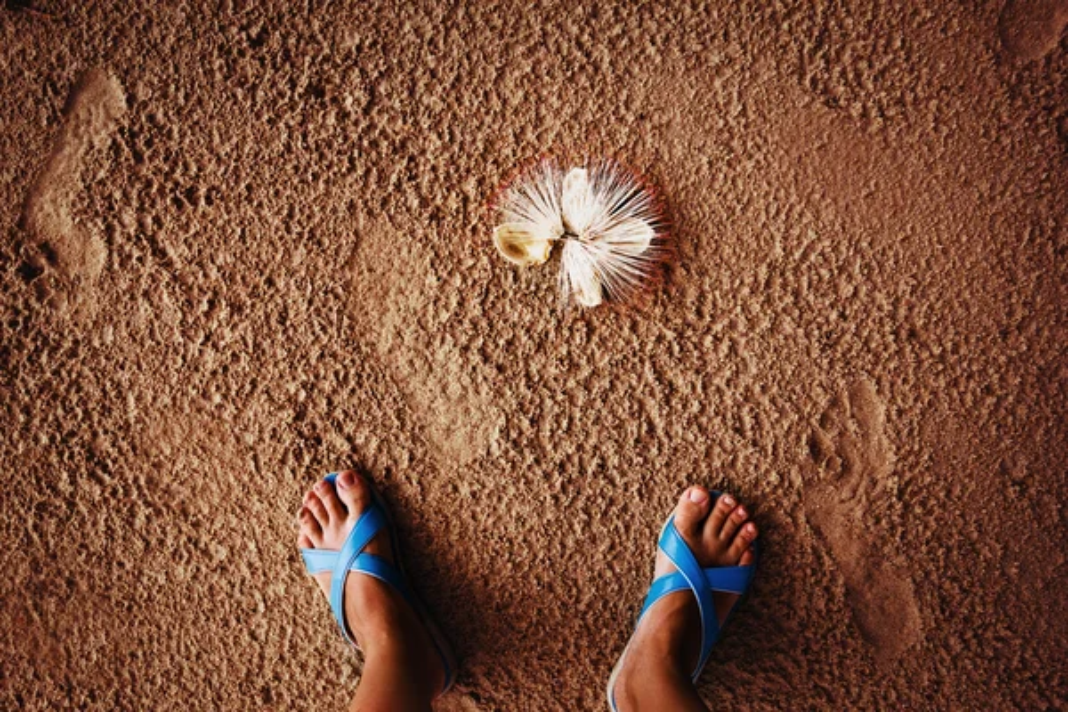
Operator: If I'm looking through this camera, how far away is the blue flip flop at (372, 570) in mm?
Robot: 680 millimetres.
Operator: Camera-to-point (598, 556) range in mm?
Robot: 686 millimetres.
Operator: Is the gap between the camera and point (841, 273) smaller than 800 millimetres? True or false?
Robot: True.
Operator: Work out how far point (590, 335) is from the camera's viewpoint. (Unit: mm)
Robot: 675 millimetres.
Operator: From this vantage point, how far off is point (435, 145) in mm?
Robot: 677 millimetres.
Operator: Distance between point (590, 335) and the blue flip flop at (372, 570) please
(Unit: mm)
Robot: 298 millimetres.
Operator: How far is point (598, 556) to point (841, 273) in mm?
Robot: 344 millimetres.
